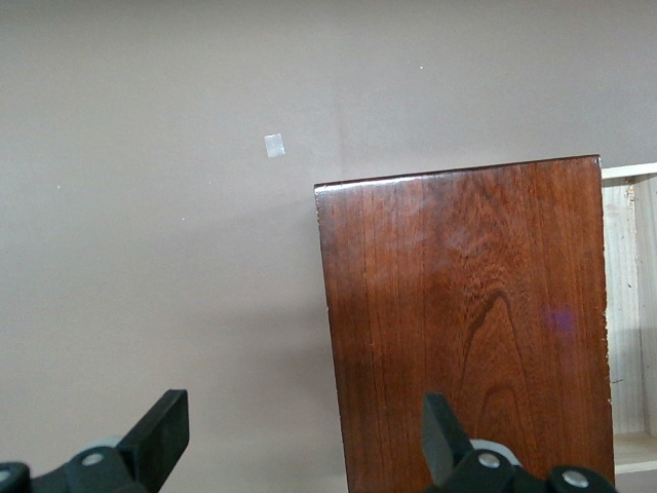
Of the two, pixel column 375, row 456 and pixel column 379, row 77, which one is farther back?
pixel column 379, row 77
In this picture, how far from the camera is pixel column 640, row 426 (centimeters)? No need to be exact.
45
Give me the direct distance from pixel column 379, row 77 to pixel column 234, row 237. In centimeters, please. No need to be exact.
30
